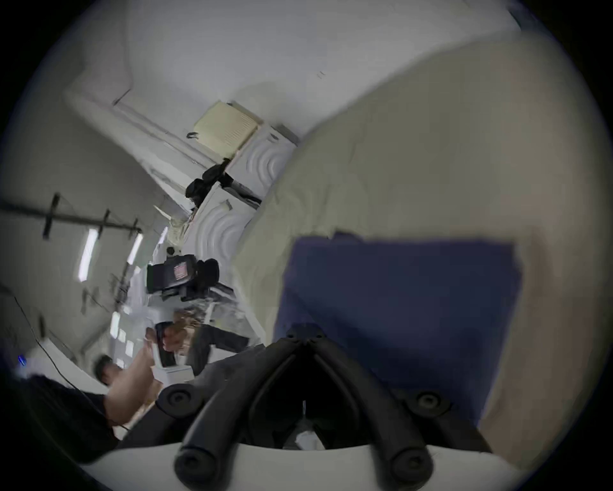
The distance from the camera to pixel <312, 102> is 1008 millimeters.
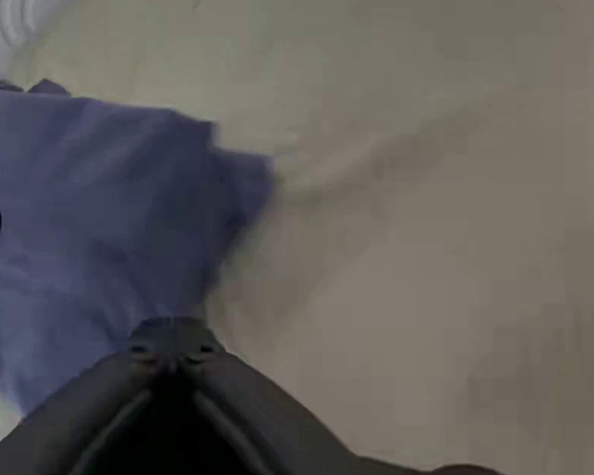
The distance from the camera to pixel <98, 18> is 590 millimeters.
